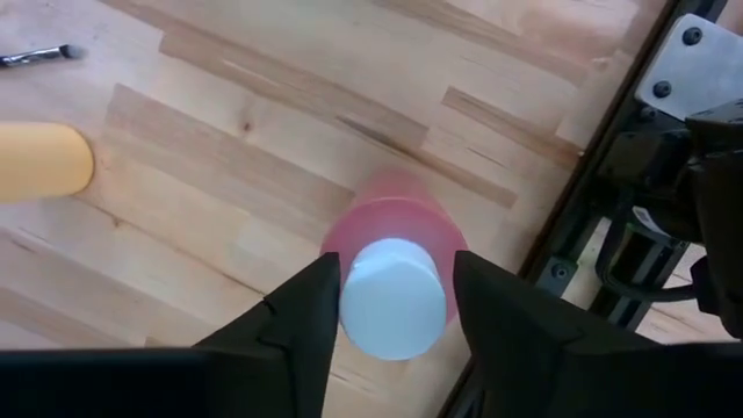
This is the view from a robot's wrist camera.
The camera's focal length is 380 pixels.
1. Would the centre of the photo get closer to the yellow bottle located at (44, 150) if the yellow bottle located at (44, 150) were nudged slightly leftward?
no
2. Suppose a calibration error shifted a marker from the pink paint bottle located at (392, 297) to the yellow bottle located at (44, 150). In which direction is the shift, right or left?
left
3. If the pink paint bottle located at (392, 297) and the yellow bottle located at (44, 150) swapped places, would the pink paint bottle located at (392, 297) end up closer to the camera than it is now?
no
